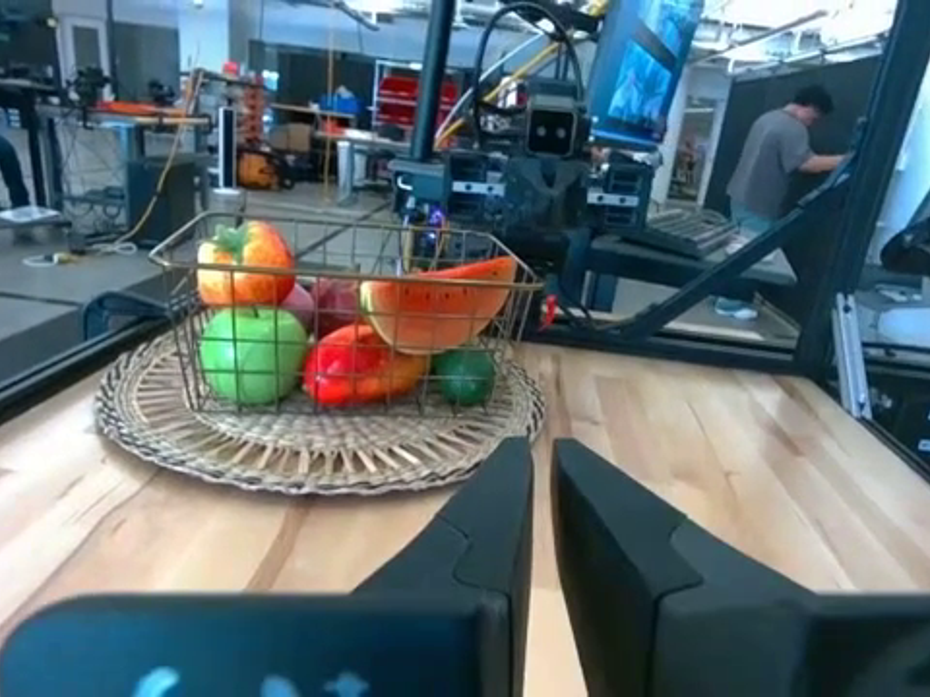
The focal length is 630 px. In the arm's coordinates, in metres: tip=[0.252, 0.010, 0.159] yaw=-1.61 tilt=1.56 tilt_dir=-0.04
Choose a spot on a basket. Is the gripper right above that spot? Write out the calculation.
Basket: at (374, 330)
Going straight down, the gripper lands: below the image
Gap right in the image ≈ -0.075 m
Gap up in the image ≈ 0.292 m
Image right, in the arm's axes = (cos(yaw), sin(yaw)) = (cos(-1.61), sin(-1.61)) = (-0.039, -0.999)
Image up, in the arm's axes = (-sin(yaw), cos(yaw)) = (0.999, -0.039)
Move = gap right · image right + gap up · image up = -0.075 · (-0.039, -0.999) + 0.292 · (0.999, -0.039) = (0.295, 0.064) m
Goal = tip + move = (0.252, 0.010) + (0.295, 0.064) = (0.547, 0.074) m
Length of the move = √(0.295² + 0.064²) = 0.302 m
Lined up (within 0.02 m)? 0.302 ≥ 0.02, so no
